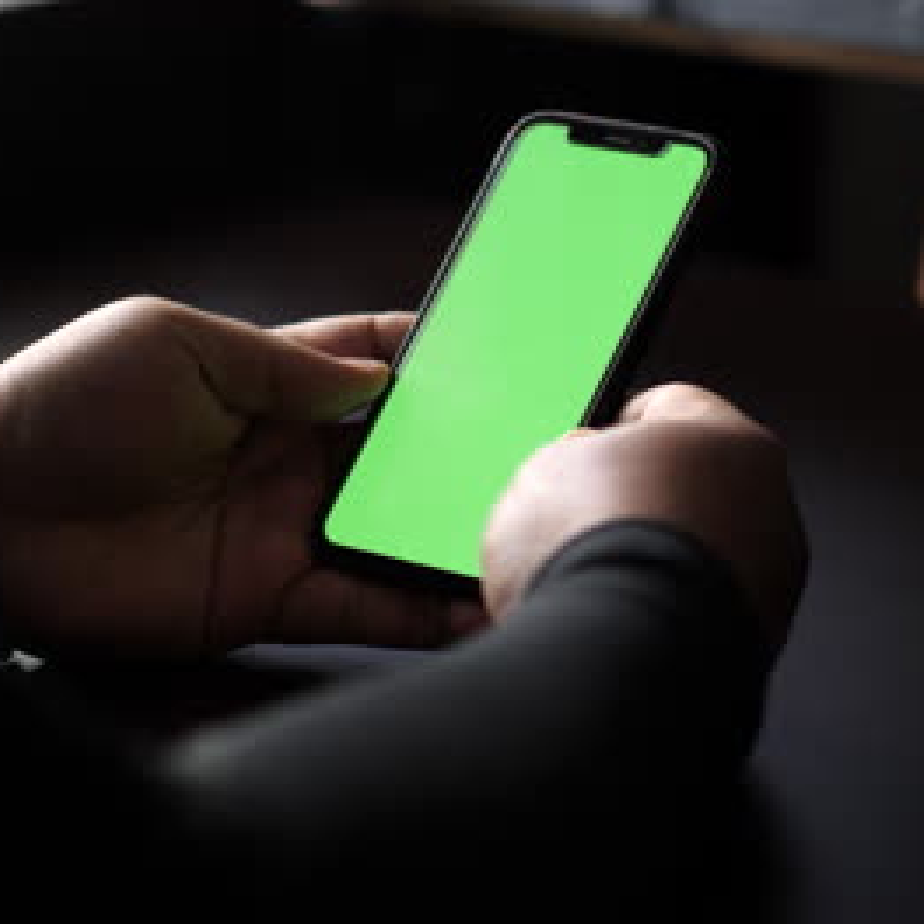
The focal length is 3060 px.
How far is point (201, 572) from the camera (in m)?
0.805
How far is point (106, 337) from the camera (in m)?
0.827
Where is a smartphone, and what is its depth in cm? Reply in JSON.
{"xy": [516, 337], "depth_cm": 84.8}
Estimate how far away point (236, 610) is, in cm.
80.0
